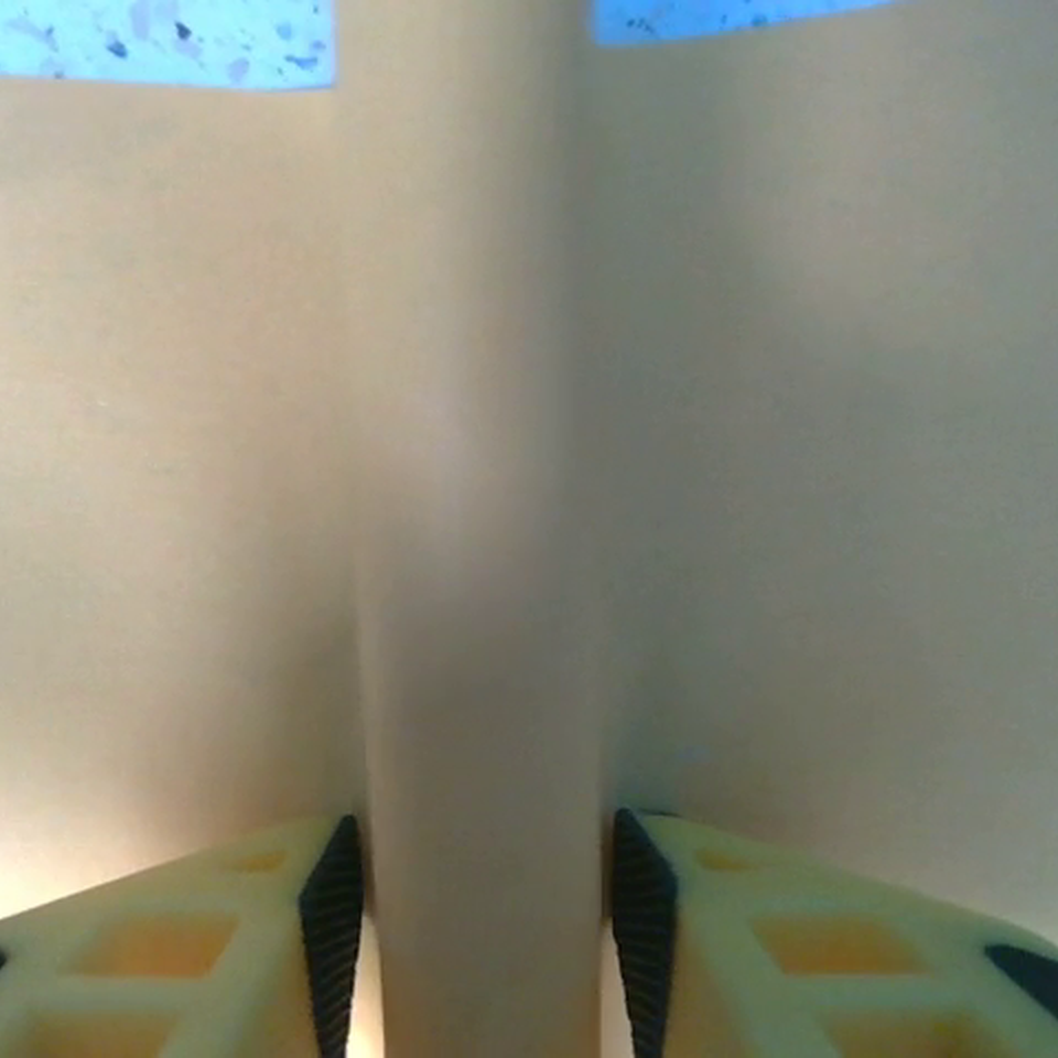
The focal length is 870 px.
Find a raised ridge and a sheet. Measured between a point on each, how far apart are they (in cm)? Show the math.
Raised ridge: pixel (472, 552), depth ≈ 7.8 cm
Sheet: pixel (98, 441), depth ≈ 8.6 cm
Difference across the image ≈ 3.9 cm
Depth difference = 8.6 − 7.8 = 0.8 cm
Distance = √(difference across the image² + depth difference²) = √(3.9² + 0.8²) = 4.0 cm
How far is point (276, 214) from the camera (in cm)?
8.2
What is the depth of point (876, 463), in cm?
8.5
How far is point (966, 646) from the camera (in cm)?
9.0
